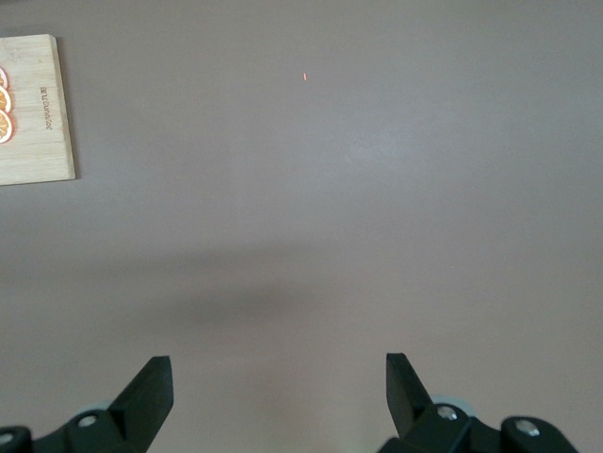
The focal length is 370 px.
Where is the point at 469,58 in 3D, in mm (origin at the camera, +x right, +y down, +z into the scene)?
(276, -283, 602)

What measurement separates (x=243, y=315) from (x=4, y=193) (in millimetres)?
478

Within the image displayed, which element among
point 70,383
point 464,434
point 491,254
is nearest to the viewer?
point 464,434

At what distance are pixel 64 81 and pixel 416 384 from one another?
73.5 centimetres

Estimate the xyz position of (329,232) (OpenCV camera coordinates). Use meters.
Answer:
(0.045, 0.008, 0.641)

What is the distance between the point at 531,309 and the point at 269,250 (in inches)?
18.91

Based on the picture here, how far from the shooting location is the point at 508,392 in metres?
0.67

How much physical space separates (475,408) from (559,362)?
0.17m

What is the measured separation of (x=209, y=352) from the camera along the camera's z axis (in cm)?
67.1

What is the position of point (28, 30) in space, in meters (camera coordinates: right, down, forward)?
(-0.464, -0.333, 0.612)

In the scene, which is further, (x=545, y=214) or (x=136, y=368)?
(x=136, y=368)

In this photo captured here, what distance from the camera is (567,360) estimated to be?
65.7 cm

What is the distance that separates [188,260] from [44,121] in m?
0.34

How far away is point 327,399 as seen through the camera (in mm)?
677

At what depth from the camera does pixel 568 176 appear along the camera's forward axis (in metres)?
0.62

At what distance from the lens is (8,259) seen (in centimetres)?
65.9

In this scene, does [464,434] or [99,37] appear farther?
[99,37]

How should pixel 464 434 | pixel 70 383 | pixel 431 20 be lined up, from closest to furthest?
pixel 464 434 < pixel 431 20 < pixel 70 383

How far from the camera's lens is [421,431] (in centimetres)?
10.2

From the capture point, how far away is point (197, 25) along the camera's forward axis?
0.60m

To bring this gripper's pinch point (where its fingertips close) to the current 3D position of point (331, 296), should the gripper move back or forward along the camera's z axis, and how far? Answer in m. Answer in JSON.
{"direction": "forward", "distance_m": 0.490}

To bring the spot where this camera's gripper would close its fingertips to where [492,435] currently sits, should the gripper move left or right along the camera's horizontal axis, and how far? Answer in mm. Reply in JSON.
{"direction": "right", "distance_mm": 64}

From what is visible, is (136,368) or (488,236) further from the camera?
(136,368)

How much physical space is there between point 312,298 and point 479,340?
1.024 ft

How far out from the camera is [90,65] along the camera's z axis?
0.62 m

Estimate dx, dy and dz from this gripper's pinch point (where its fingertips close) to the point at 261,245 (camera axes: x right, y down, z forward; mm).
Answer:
(-64, -28, 482)

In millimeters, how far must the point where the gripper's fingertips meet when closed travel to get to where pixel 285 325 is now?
512
